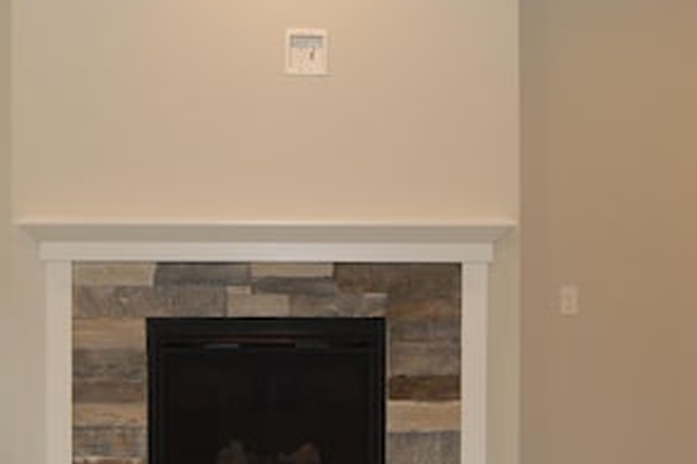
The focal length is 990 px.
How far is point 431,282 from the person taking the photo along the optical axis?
3483mm

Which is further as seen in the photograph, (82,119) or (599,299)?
(599,299)

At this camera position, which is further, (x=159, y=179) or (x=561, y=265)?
(x=561, y=265)

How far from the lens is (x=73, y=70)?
337 cm

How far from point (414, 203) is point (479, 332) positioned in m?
0.50

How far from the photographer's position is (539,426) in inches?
161

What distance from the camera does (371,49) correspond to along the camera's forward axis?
344 centimetres

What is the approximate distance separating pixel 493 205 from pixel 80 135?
146 centimetres

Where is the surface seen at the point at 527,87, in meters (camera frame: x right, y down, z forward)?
(0.72, -0.59, 4.02)

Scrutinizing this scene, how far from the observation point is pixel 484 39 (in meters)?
3.47

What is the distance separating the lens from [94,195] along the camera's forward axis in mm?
3395

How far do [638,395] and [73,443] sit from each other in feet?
7.31

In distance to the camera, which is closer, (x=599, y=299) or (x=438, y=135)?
(x=438, y=135)

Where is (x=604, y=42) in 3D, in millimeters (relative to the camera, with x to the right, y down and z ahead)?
(1035, -773, 4040)

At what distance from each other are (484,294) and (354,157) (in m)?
0.66

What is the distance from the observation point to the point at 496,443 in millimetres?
3564

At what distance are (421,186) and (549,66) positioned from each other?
93 cm

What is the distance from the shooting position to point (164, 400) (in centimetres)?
345

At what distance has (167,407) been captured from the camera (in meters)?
3.46

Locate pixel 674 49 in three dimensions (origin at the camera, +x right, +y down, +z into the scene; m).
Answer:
(1.32, -0.75, 4.06)

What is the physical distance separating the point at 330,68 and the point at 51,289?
123 centimetres
